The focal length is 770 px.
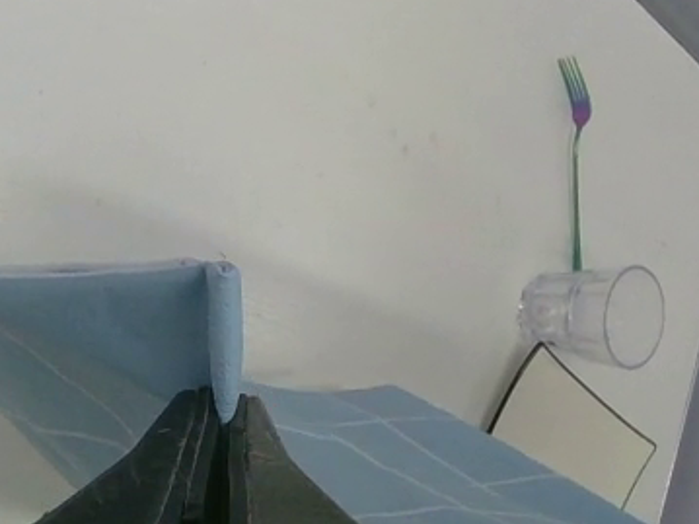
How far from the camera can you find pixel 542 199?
0.703 m

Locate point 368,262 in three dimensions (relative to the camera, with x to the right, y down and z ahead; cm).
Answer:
(1.3, 0.1, 57.8)

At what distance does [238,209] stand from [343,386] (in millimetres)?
155

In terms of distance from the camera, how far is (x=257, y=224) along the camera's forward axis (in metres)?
0.516

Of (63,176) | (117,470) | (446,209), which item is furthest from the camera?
(446,209)

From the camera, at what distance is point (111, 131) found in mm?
451

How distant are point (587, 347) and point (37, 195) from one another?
0.442m

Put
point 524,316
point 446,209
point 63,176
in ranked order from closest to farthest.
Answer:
point 63,176, point 446,209, point 524,316

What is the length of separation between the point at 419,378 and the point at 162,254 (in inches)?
9.53

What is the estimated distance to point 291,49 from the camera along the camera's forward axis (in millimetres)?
535

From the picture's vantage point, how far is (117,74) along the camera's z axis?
0.454m

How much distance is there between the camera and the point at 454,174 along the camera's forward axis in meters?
0.634

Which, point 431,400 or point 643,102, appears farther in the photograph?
point 643,102

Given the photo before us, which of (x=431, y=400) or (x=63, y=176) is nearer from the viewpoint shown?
(x=63, y=176)

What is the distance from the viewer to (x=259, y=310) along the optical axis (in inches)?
20.35

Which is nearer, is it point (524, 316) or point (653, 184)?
point (524, 316)

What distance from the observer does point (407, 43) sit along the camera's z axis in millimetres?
603

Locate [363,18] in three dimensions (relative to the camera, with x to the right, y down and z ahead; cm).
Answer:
(0.8, -17.6, 57.5)

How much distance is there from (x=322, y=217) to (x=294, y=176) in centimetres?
3.6

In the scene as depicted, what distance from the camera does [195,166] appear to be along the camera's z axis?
1.598ft

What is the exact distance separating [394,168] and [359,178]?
36 millimetres

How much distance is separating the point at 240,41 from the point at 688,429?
0.699m

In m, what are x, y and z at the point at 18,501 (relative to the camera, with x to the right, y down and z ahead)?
(-0.191, 0.138, 0.412)
